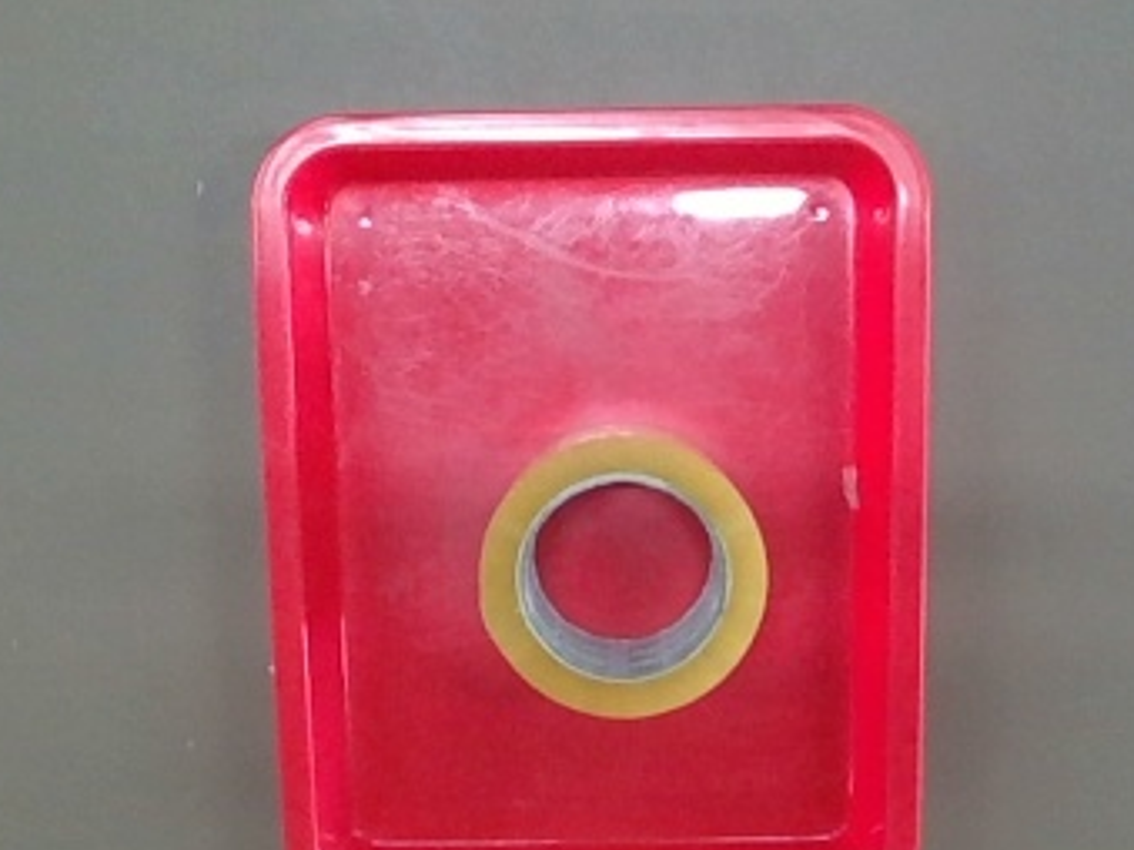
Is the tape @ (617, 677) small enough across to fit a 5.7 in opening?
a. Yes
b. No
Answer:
a. Yes
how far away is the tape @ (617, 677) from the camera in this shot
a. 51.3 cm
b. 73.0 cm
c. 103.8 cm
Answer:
a. 51.3 cm
